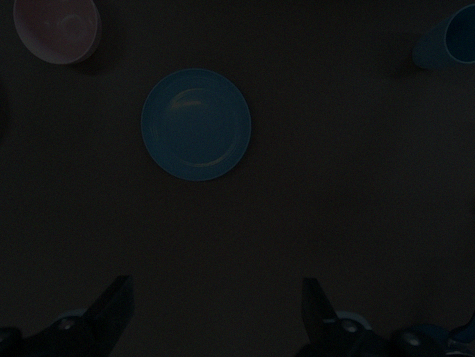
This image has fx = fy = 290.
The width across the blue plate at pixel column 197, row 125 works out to 20.2 cm.
